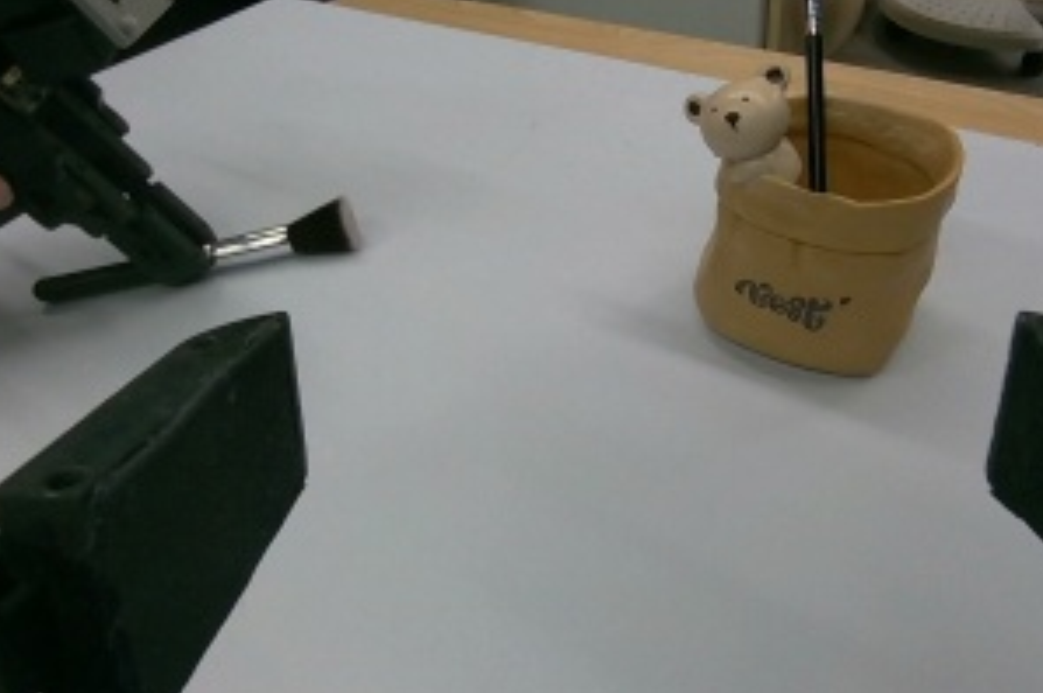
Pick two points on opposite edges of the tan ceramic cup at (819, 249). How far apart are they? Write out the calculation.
Actual size: about 9.6 cm
Edges: (787, 358), (863, 103)
Size in the image = sqrt((863 - 787)^2 + (358 - 103)^2) = 266 px
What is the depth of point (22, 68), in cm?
27.5
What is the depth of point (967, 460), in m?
0.242
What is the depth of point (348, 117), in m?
0.473
